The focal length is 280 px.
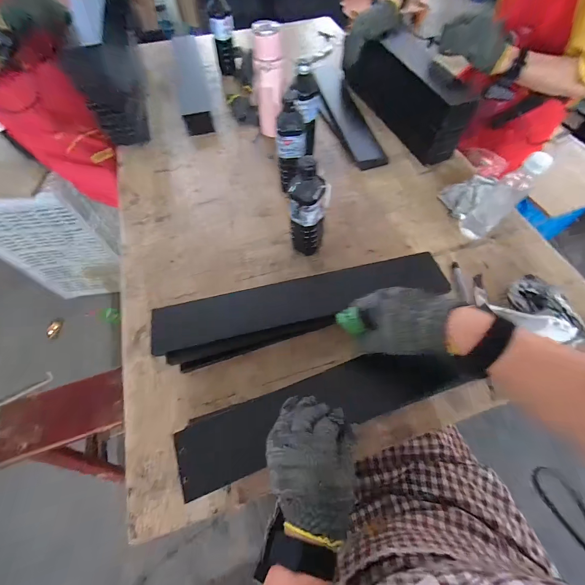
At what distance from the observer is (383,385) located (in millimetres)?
451

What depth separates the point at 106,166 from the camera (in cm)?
101.1

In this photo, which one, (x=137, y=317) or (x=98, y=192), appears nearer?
(x=137, y=317)

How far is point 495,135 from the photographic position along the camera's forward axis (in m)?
0.790

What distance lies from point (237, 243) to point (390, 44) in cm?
67.8

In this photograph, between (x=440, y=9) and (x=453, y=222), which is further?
(x=440, y=9)

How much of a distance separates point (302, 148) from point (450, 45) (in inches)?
17.17

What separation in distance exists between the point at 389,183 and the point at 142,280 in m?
0.626

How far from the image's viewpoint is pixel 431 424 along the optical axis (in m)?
0.436

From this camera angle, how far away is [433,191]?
0.662m

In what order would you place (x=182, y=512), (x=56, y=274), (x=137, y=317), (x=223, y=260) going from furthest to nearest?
(x=56, y=274) > (x=223, y=260) > (x=137, y=317) > (x=182, y=512)

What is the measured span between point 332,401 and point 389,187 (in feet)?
1.739

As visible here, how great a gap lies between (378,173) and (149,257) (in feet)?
1.971

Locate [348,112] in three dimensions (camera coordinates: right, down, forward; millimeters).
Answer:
(154, -498, 764)

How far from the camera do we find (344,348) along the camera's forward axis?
45.3 cm

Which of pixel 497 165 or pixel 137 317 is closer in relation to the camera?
pixel 137 317

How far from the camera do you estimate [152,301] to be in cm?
56.9

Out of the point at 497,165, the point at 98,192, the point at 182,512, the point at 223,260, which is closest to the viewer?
the point at 182,512

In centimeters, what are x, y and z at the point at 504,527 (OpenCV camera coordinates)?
(28.6, 31.7, 37.2)

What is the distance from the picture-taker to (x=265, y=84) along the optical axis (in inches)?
26.76

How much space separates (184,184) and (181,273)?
264 mm

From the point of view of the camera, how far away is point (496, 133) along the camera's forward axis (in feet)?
2.579

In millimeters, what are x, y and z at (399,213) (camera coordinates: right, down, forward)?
(253, -188, 653)
